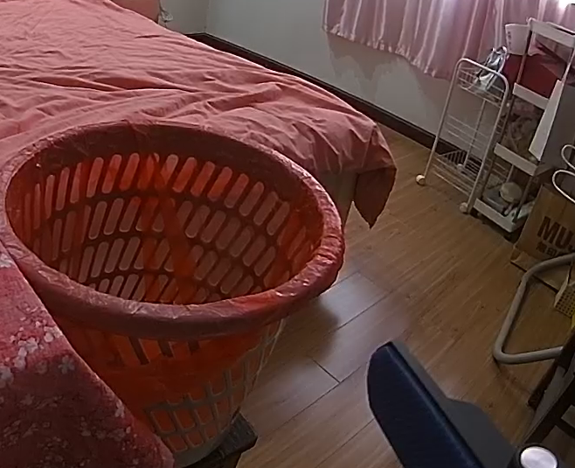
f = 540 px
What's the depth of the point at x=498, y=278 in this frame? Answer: Approximately 1816 mm
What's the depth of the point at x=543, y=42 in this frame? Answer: Approximately 1799 mm
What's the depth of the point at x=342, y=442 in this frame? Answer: Approximately 1134 mm
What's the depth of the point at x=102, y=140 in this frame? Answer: Approximately 494 mm
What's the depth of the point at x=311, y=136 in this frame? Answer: Approximately 1239 mm
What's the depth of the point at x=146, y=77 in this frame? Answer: Approximately 1321 mm
